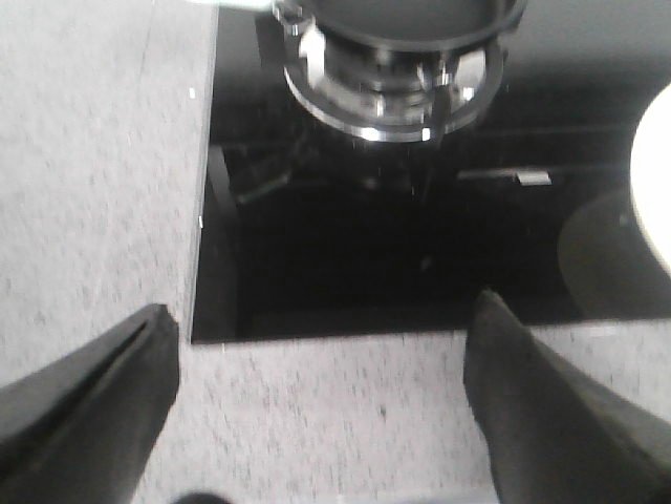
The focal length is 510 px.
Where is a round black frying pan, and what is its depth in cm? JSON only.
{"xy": [392, 25], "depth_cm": 34.2}
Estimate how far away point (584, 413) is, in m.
0.075
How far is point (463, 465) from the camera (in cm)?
27.1
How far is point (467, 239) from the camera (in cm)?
34.3
